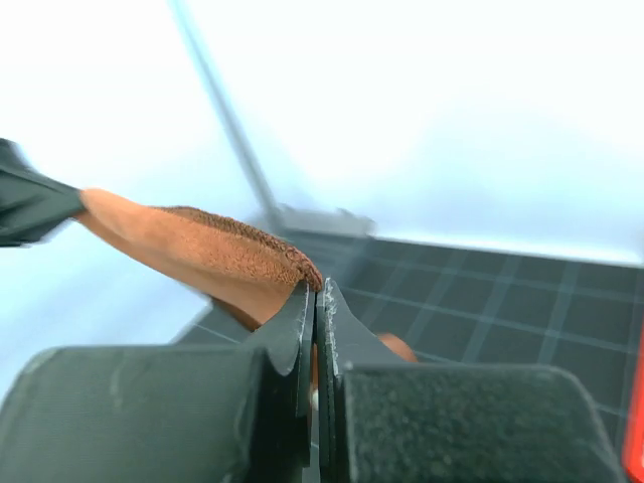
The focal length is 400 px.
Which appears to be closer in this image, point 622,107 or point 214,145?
point 622,107

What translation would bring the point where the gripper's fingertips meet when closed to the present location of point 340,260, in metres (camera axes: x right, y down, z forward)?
(0.044, 0.029, 0.817)

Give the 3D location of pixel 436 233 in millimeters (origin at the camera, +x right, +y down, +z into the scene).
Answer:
(265, -16, 927)

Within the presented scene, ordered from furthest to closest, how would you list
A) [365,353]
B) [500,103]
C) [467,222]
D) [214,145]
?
1. [214,145]
2. [467,222]
3. [500,103]
4. [365,353]

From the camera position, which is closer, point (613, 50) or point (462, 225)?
point (613, 50)

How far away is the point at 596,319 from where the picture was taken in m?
0.614

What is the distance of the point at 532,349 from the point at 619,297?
0.568ft

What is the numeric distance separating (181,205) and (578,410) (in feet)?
3.394

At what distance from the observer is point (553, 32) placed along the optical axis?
1.869 feet

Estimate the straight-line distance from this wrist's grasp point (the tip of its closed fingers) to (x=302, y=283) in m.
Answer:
0.014

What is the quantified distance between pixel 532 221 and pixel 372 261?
345 millimetres

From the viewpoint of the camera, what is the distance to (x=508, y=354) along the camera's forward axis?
0.617 metres

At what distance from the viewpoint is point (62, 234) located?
2.589 ft

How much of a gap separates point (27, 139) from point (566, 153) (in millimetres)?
967

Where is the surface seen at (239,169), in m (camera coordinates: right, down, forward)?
(-0.237, -0.202, 1.117)

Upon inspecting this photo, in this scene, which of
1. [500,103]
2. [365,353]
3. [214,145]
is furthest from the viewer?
[214,145]

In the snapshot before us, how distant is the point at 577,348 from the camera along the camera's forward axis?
23.11 inches

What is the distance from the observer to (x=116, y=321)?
888 mm

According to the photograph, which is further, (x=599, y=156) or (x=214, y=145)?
(x=214, y=145)

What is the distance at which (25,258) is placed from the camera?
74.6cm

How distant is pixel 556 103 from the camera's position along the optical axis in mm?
622

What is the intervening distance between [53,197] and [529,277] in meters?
0.737

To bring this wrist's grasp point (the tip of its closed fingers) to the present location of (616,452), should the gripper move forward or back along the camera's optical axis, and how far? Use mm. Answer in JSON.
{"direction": "forward", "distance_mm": 320}

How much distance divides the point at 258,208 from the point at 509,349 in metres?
0.792

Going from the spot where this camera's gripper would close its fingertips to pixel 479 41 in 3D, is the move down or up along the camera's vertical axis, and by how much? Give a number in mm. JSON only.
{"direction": "up", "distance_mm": 339}

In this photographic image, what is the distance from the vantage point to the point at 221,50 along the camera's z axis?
930mm

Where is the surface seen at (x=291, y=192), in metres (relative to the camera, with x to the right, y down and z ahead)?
(-0.091, -0.137, 1.121)
